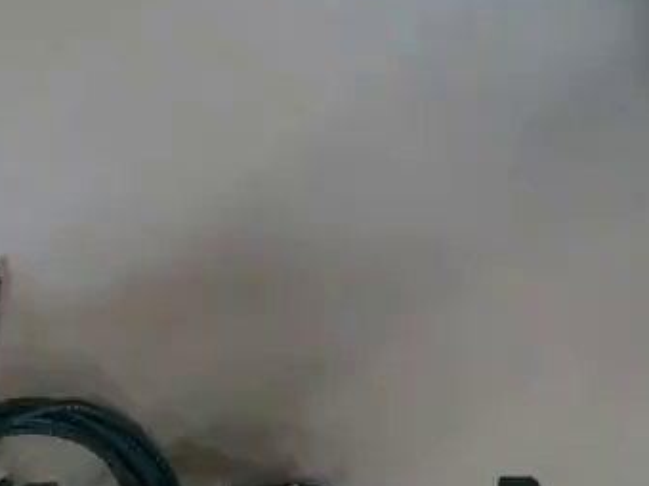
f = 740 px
Not the pixel distance, the real one: how far is the point at x=245, y=269 from the point at x=359, y=204?
Answer: 2.7 inches
Distance of the point at x=245, y=269 from the lens?
Answer: 15.4 inches
What's the spatial distance between the point at x=140, y=227 and the point at x=640, y=263?
Answer: 10.3 inches
What depth would a depth sensor at the camera report for the point at x=640, y=263?
Answer: 15.0 inches
Calculate the distance from the point at x=178, y=37 to the point at x=613, y=452.
Answer: 12.6 inches
What distance is the point at x=613, y=452 from the camera at?
Answer: 15.9 inches
What is the depth value of the point at x=359, y=204?
Answer: 15.1 inches
